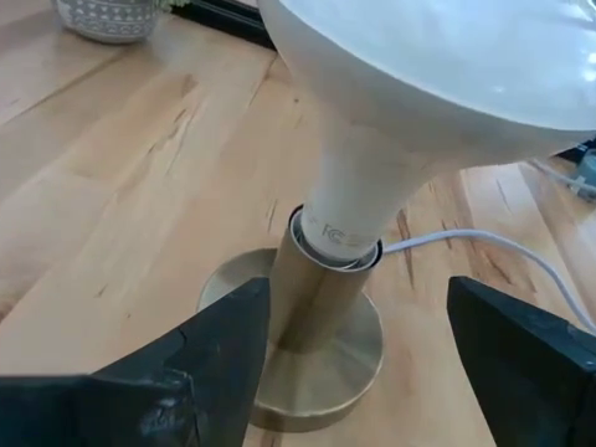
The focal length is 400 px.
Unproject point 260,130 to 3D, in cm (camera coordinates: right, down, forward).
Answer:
(-3.3, -8.1, 35.8)

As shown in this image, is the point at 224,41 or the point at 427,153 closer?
the point at 427,153

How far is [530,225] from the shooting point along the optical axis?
37.5 cm

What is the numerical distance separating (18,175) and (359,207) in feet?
0.742

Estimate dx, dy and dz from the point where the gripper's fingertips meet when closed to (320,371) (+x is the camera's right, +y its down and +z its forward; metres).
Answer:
(-0.006, 0.051, 0.081)

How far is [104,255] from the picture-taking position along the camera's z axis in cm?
22.3

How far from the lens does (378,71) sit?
0.072 meters

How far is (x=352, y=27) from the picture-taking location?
7.3 centimetres

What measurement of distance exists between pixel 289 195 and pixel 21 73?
0.228 metres

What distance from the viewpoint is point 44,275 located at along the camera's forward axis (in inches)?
8.06

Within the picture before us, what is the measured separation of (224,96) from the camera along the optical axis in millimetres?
384

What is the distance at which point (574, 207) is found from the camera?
0.428 metres

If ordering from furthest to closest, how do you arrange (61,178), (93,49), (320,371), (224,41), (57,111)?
(224,41)
(93,49)
(57,111)
(61,178)
(320,371)

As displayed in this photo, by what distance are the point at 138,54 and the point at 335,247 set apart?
13.86 inches

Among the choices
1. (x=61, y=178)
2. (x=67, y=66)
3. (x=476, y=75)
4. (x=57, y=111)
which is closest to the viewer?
(x=476, y=75)

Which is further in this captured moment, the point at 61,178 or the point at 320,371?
the point at 61,178

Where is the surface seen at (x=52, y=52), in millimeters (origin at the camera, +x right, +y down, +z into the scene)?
(-209, -146, 356)

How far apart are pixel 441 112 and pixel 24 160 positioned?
0.269 meters

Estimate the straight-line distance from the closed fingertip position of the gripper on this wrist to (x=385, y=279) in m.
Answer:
0.165

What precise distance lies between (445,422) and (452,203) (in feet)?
0.695

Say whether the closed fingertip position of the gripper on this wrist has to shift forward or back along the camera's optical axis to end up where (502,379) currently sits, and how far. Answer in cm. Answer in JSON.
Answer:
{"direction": "back", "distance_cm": 3.1}

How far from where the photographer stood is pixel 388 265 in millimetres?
278

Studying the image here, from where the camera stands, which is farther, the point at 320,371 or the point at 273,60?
the point at 273,60

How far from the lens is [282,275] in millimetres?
164

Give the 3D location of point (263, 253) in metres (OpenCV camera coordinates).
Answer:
(-0.020, 0.018, 0.242)

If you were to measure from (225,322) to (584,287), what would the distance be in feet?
1.175

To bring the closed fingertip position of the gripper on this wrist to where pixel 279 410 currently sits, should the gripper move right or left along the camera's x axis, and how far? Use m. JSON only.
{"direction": "left", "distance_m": 0.024}
